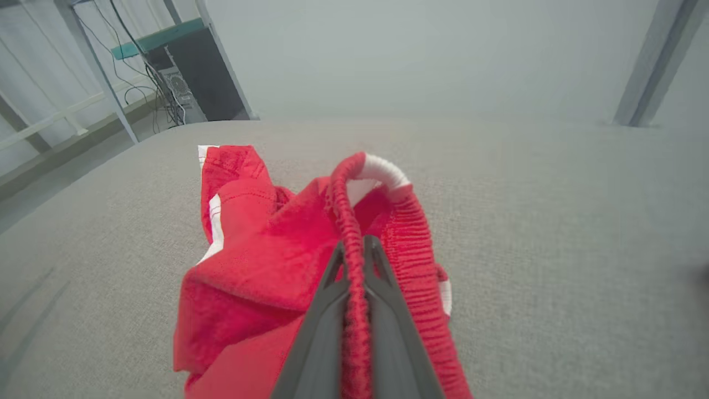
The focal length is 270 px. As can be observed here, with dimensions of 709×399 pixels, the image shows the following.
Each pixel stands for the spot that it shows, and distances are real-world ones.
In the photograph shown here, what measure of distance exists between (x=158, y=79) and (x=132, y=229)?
4.976 ft

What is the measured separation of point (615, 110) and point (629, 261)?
1.742ft

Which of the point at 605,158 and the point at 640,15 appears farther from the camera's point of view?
the point at 640,15

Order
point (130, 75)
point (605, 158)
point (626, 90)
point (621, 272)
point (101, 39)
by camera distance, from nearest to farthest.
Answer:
1. point (621, 272)
2. point (605, 158)
3. point (626, 90)
4. point (101, 39)
5. point (130, 75)

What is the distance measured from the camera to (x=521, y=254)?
0.181 m

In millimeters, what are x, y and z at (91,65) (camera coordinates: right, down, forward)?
(-1269, -771, 1265)

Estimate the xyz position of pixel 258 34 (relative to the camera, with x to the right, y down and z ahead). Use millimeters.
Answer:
(-249, -500, 711)

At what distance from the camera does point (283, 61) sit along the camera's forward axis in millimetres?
736

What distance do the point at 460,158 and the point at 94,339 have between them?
0.361 m

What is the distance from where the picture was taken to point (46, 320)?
242mm

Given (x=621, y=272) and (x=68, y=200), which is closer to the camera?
(x=621, y=272)

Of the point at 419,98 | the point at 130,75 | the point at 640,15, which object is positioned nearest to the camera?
the point at 640,15

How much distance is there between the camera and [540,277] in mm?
168

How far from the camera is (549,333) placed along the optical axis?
145 millimetres

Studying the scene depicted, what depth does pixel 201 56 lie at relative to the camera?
1.463 meters

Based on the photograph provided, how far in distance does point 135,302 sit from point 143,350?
5.1 cm

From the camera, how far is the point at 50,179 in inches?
66.67

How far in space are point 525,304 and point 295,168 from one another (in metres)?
0.256

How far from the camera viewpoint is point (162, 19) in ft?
7.780

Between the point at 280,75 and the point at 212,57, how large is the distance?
1.082 m

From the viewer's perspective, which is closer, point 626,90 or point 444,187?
point 444,187

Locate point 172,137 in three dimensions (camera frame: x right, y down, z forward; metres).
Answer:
(-0.347, -0.166, 0.520)

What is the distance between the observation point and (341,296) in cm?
7.5
